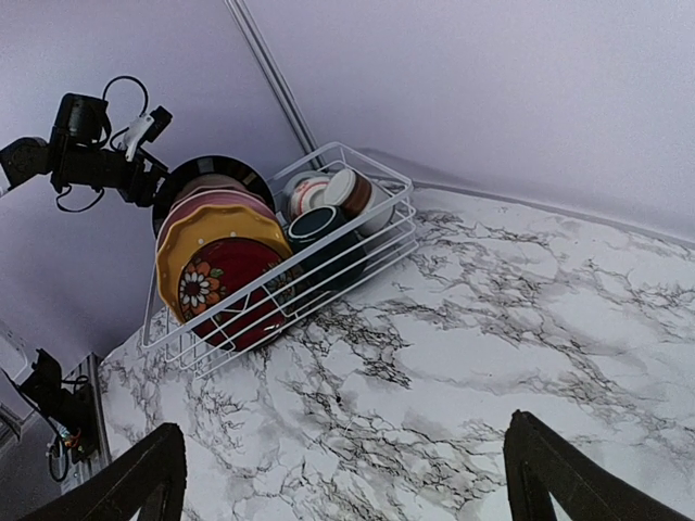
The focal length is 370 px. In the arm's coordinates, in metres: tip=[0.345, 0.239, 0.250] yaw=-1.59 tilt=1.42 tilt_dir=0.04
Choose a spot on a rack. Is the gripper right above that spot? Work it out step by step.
Rack: pixel (298, 299)
Going straight down, the gripper lands: below the picture
Error right in the picture ≈ -0.142 m
Error up in the picture ≈ 0.327 m
Picture right, in the arm's axes = (cos(yaw), sin(yaw)) = (cos(-1.59), sin(-1.59)) = (-0.019, -1.000)
Picture up, in the arm's axes = (-sin(yaw), cos(yaw)) = (1.000, -0.019)
Move = error right × picture right + error up × picture up = -0.142 × (-0.019, -1.000) + 0.327 × (1.000, -0.019) = (0.330, 0.136) m
New position = tip + move = (0.345, 0.239) + (0.330, 0.136) = (0.675, 0.375) m
Length of the move = √(0.330² + 0.136²) = 0.357 m
Lined up (within 0.02 m)? 0.357 ≥ 0.02, so no
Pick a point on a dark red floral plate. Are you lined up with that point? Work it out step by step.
Dark red floral plate: pixel (230, 263)
Going straight down, the gripper lands: below the picture
Error right in the picture ≈ -0.204 m
Error up in the picture ≈ 0.338 m
Picture right, in the arm's axes = (cos(yaw), sin(yaw)) = (cos(-1.59), sin(-1.59)) = (-0.019, -1.000)
Picture up, in the arm's axes = (-sin(yaw), cos(yaw)) = (1.000, -0.019)
Move = error right × picture right + error up × picture up = -0.204 × (-0.019, -1.000) + 0.338 × (1.000, -0.019) = (0.342, 0.198) m
New position = tip + move = (0.345, 0.239) + (0.342, 0.198) = (0.687, 0.437) m
Length of the move = √(0.342² + 0.198²) = 0.395 m
Lined up (within 0.02 m)? 0.395 ≥ 0.02, so no
